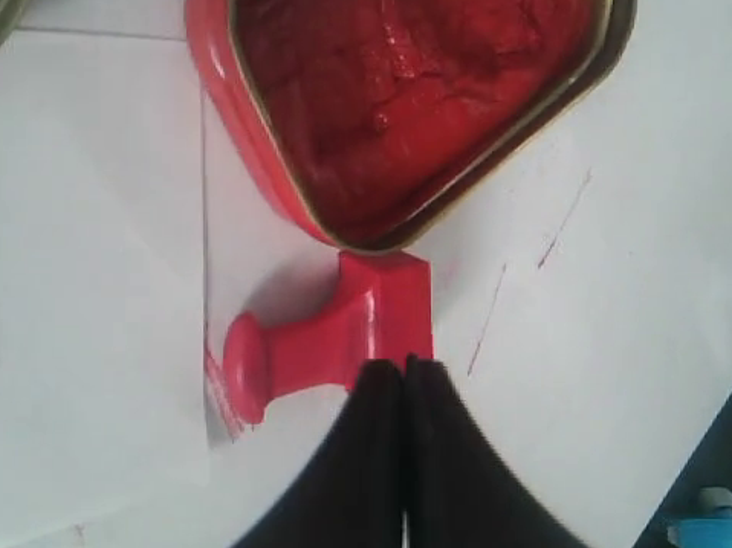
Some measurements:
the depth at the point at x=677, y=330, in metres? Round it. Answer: That's 0.33 metres.
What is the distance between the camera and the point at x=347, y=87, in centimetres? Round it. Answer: Its depth is about 18 centimetres.
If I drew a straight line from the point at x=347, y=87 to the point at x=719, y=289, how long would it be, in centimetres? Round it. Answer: About 25 centimetres, straight-line.
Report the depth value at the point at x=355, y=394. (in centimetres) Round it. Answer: Somewhere near 10 centimetres.
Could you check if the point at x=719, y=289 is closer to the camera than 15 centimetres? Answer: No
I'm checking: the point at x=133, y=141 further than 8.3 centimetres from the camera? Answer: Yes
